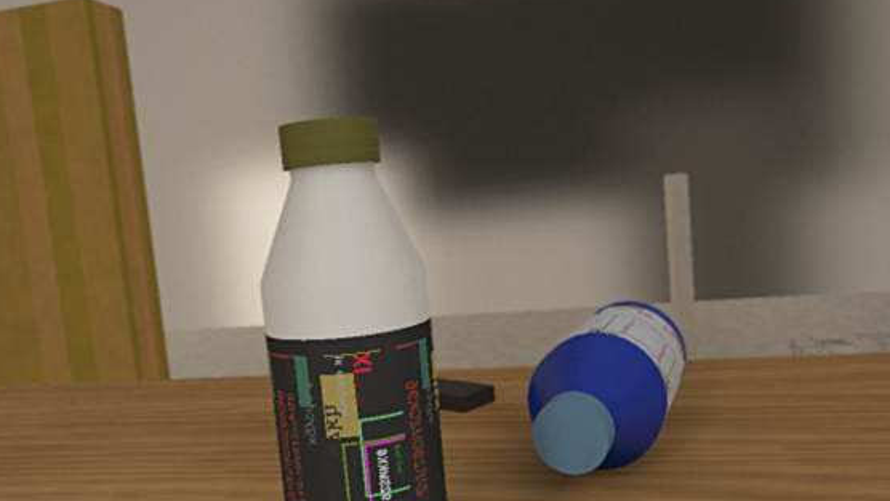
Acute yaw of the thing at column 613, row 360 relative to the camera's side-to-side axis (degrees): 68 degrees
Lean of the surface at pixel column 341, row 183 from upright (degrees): 23 degrees
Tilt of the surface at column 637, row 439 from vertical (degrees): 25 degrees
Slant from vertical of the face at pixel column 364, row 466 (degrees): 0 degrees
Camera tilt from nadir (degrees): 86 degrees
